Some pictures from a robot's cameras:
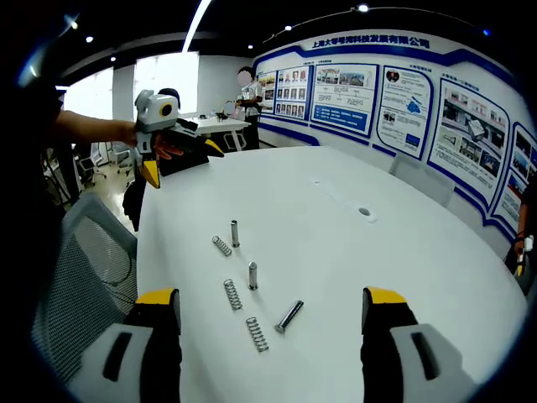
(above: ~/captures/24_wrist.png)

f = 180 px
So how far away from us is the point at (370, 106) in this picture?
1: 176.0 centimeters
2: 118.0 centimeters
1
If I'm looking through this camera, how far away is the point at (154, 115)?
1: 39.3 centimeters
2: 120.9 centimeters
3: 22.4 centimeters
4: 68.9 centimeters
3
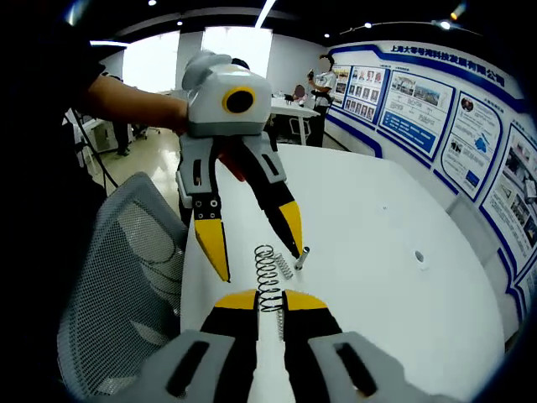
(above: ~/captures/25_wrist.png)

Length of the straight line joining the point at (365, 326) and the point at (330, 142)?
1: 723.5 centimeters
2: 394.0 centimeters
2
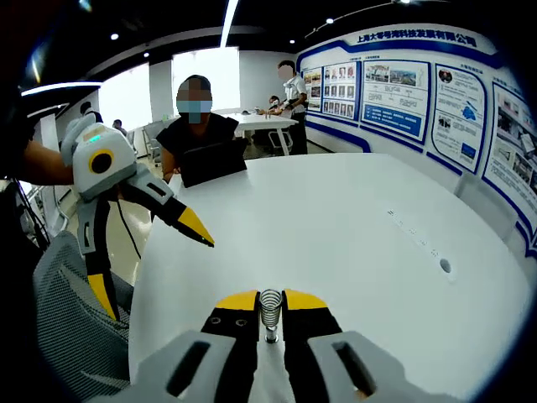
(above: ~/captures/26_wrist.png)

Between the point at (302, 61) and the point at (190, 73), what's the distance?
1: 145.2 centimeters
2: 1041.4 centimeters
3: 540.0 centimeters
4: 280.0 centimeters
4
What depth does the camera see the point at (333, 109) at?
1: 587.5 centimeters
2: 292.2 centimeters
2
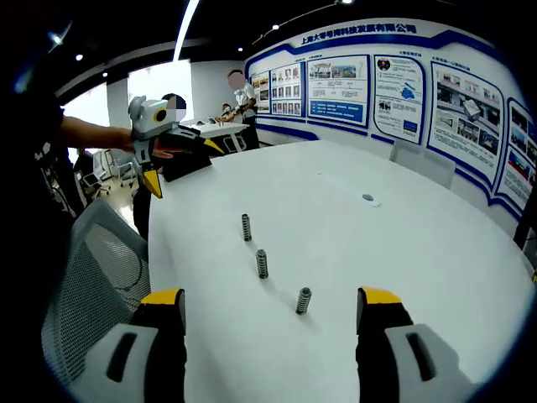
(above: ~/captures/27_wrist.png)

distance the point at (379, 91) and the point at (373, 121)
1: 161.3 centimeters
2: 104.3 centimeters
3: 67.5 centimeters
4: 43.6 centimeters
4
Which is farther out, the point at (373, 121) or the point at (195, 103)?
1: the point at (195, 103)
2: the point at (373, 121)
1
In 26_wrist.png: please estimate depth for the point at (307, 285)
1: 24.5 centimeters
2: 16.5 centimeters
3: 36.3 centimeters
1
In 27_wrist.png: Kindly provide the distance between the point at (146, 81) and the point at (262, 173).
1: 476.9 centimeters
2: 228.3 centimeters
1
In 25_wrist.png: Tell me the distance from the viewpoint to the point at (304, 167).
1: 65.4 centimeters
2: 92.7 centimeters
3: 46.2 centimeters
1
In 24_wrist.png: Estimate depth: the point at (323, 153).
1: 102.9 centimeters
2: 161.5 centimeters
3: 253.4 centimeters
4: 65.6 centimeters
1
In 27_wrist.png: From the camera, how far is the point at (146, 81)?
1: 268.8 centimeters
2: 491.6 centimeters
1
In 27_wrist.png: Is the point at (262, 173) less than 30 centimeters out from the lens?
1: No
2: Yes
1
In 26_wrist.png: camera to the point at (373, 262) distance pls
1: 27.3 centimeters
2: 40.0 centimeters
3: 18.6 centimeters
1
